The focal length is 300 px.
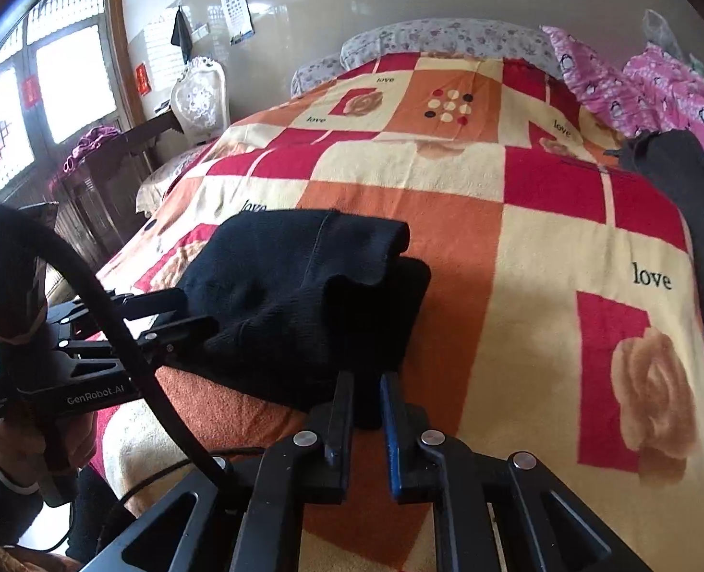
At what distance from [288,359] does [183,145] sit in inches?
86.82

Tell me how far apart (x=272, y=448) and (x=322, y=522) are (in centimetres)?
9.1

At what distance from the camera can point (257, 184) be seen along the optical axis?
1.397 feet

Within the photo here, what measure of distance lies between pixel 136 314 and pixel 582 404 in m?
0.320

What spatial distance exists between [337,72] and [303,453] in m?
1.172

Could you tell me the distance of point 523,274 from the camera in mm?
233

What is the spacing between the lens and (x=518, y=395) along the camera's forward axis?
155mm

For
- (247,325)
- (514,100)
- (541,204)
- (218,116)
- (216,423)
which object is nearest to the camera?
(247,325)

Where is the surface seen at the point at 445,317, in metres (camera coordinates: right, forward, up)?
(0.070, 0.214, -0.023)

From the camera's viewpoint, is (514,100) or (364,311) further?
(514,100)

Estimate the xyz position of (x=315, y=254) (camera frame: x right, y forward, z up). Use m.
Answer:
(-0.023, 0.190, 0.021)

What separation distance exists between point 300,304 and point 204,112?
1739 millimetres

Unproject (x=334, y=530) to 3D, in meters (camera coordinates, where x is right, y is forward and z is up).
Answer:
(-0.010, 0.111, -0.123)

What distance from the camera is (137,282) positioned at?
0.337 meters

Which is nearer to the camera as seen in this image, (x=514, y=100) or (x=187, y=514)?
(x=187, y=514)

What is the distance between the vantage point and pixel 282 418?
0.170 meters

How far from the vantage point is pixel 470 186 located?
30.4 cm

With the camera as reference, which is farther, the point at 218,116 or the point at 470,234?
the point at 218,116

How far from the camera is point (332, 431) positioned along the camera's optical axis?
78 millimetres

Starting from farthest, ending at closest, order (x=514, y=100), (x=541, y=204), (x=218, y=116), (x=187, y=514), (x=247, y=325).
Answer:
(x=218, y=116), (x=514, y=100), (x=541, y=204), (x=247, y=325), (x=187, y=514)

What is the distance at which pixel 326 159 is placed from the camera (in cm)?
38.9

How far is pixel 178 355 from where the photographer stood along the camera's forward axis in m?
0.156

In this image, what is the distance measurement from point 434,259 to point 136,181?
2701 millimetres
